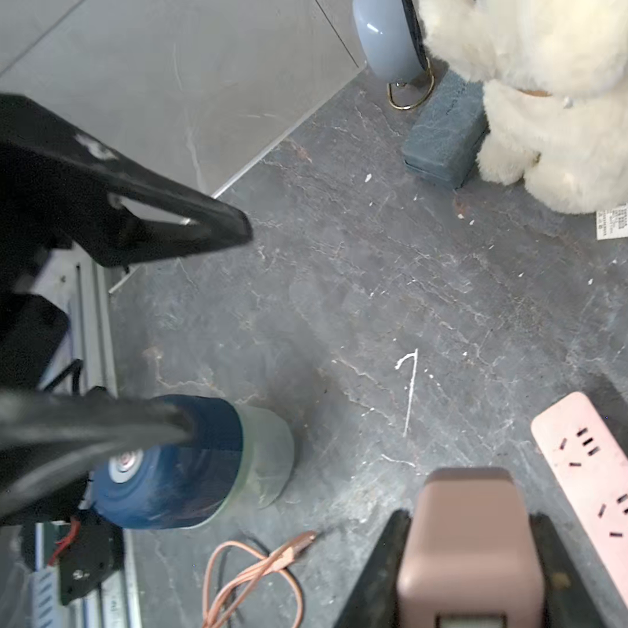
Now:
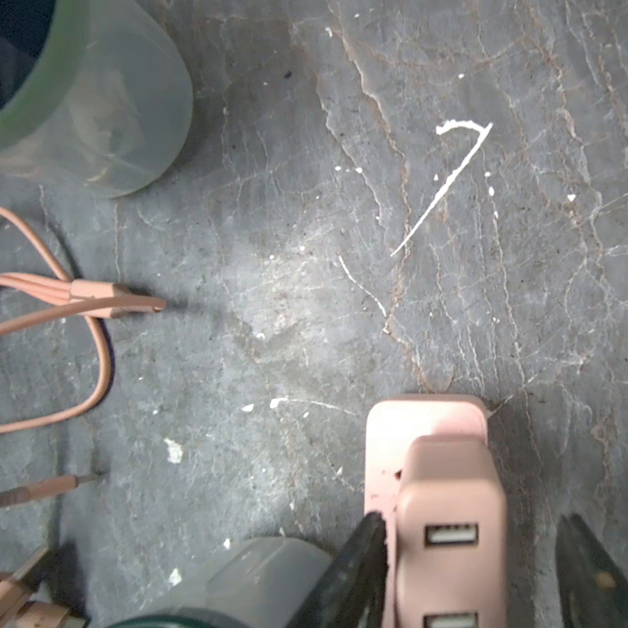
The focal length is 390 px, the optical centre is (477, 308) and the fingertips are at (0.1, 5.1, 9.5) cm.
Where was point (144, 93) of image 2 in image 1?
[271, 443]
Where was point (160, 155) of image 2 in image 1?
[286, 466]
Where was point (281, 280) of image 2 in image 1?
[362, 485]
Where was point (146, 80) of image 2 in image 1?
[270, 436]
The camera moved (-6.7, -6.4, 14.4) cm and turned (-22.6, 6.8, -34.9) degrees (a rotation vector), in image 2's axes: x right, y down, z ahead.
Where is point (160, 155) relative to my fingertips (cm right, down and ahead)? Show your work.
Match in image 1: (286, 466)
Lens distortion: small, but non-square pixels can throw off triangulation
Depth by eye: about 16.8 cm
Right of the camera: about -13.6 cm
Down from the camera: about -6.1 cm
From the fingertips = (right, down, depth) - fingertips = (-13.6, -6.1, 16.8) - (0.1, 5.1, 9.5) = (-13.7, -11.2, 7.3) cm
If I closed now, would that point be between the fingertips? no
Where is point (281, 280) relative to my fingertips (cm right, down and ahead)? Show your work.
Match in image 1: (362, 485)
Lens distortion: small, but non-square pixels can throw off triangulation
Depth by eye: about 17.2 cm
Right of the camera = (x - centre x) * depth / focal length = (281 - 477) * 17.2 / 390 = -8.6 cm
Down from the camera = (y - centre y) * depth / focal length = (280 - 308) * 17.2 / 390 = -1.2 cm
From the fingertips = (right, down, depth) - fingertips = (-8.6, -1.2, 17.2) - (0.1, 5.1, 9.5) = (-8.7, -6.3, 7.7) cm
If I closed now, would that point be between the fingertips? no
